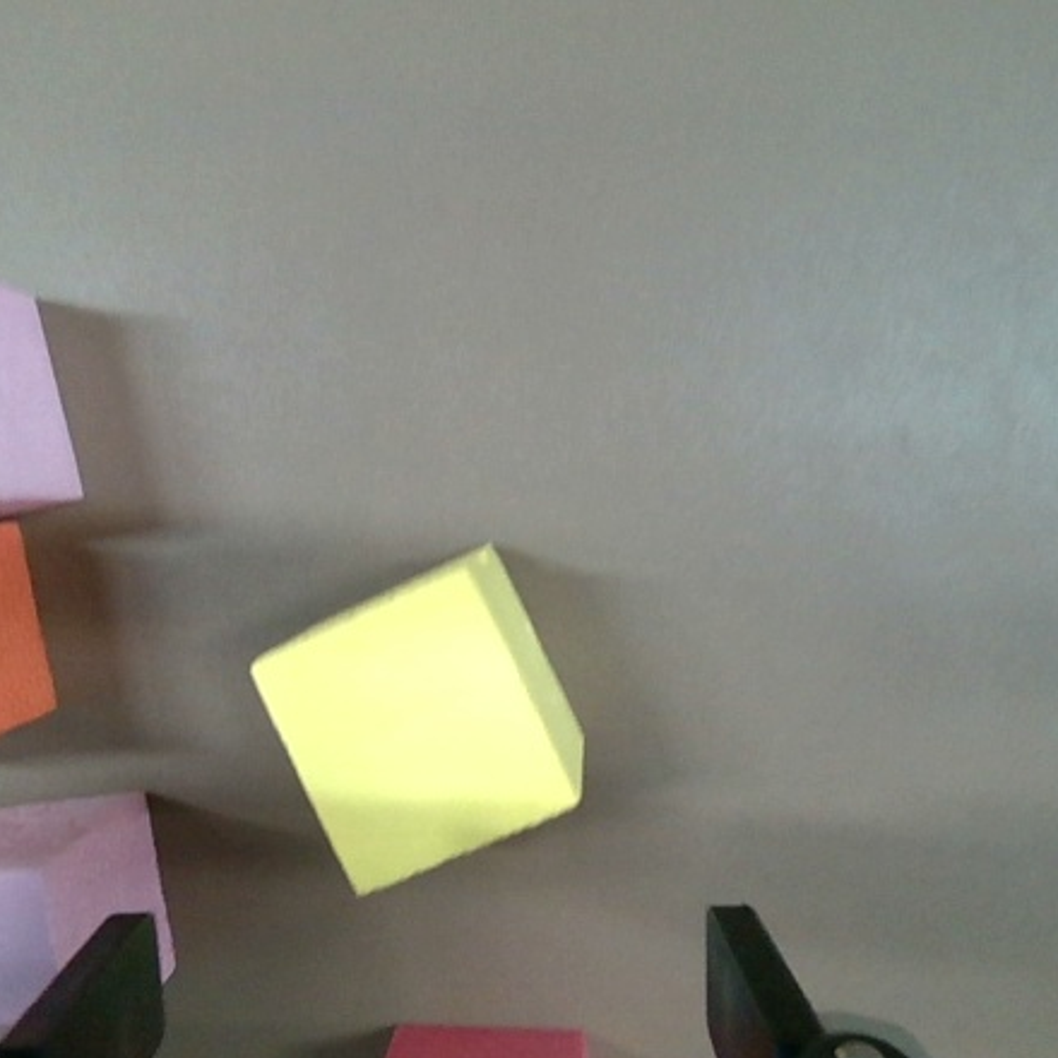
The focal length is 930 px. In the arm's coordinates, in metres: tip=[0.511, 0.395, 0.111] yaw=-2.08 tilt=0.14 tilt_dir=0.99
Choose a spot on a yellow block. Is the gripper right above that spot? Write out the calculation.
Yellow block: pixel (419, 708)
Going straight down, the gripper lands at: (480, 809)
Gap right in the picture ~ -0.014 m
Gap up in the picture ~ 0.024 m
Picture right, in the arm's axes = (cos(yaw), sin(yaw)) = (cos(-2.08), sin(-2.08)) = (-0.487, -0.873)
Picture up, in the arm's axes = (-sin(yaw), cos(yaw)) = (0.873, -0.487)
Move = gap right * picture right + gap up * picture up = -0.014 * (-0.487, -0.873) + 0.024 * (0.873, -0.487) = (0.028, 0.001) m
New position = tip + move = (0.511, 0.395) + (0.028, 0.001) = (0.539, 0.396) m
Distance to move = sqrt(0.028**2 + 0.001**2) = 0.028 m
Lined up (within 0.02 m)? 0.028 >= 0.02, so no
